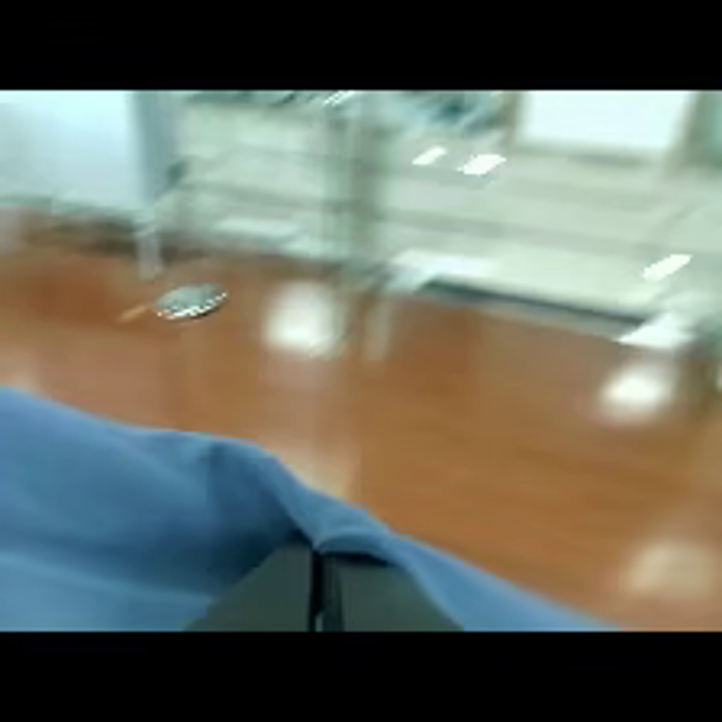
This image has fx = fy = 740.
the depth at the point at x=230, y=601 (millimeters)?
Somewhere near 143 mm.
